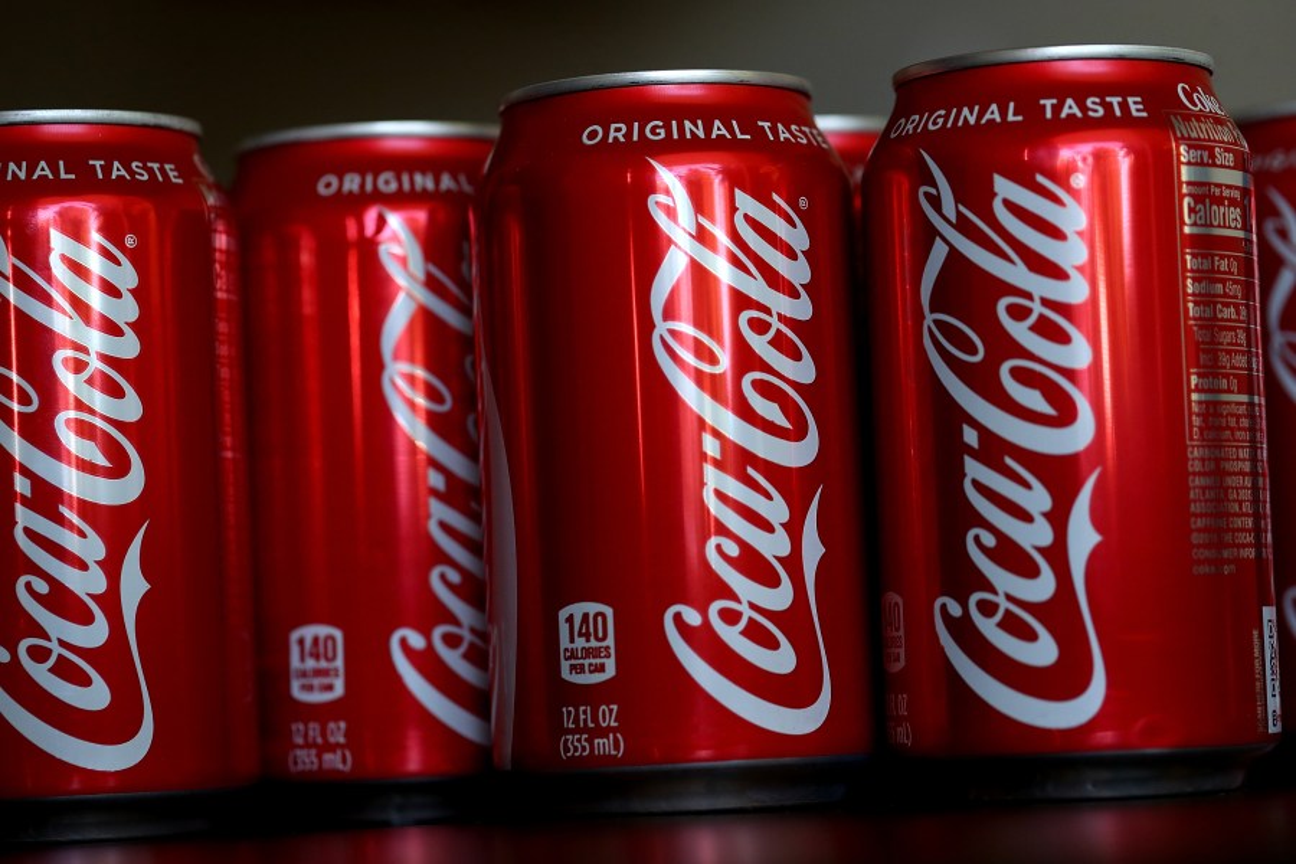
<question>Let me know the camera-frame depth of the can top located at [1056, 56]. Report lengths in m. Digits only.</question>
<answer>0.519</answer>
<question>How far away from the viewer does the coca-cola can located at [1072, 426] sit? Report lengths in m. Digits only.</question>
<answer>0.508</answer>
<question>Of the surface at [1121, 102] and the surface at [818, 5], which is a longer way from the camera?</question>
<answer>surface at [818, 5]</answer>
